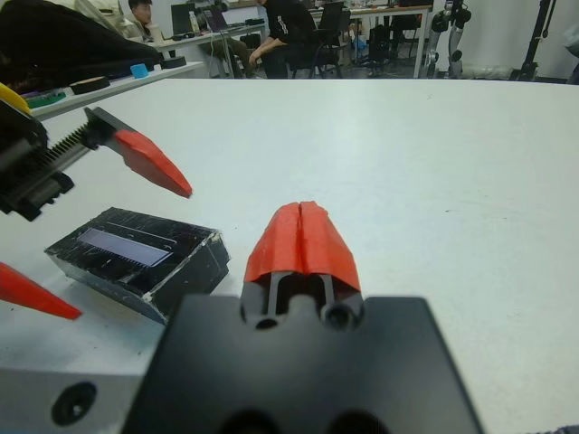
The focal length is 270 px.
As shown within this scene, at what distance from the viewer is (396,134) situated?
33.4 cm

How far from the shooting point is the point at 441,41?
255.0 cm

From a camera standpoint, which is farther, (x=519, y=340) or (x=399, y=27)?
(x=399, y=27)

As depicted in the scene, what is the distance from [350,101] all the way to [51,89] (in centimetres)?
107.9

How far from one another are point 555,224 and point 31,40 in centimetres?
148.0

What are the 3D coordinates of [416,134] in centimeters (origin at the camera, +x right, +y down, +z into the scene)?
(14.3, -12.1, 32.7)

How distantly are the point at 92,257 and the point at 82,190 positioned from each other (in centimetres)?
21.1

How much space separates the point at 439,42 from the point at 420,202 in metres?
3.23

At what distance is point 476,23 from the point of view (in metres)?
2.40

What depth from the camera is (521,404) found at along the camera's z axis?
10.6cm

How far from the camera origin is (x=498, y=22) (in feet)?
7.54

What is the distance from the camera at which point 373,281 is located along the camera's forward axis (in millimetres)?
163

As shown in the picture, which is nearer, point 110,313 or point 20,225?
point 110,313

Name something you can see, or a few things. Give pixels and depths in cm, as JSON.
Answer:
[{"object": "box", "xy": [177, 280], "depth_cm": 14.3}]

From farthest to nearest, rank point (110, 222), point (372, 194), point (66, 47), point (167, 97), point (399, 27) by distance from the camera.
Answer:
1. point (399, 27)
2. point (66, 47)
3. point (167, 97)
4. point (372, 194)
5. point (110, 222)

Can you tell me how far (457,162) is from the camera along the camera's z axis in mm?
264

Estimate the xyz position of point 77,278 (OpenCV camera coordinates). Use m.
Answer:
(-0.155, 0.032, 0.187)

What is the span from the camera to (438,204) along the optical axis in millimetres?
214
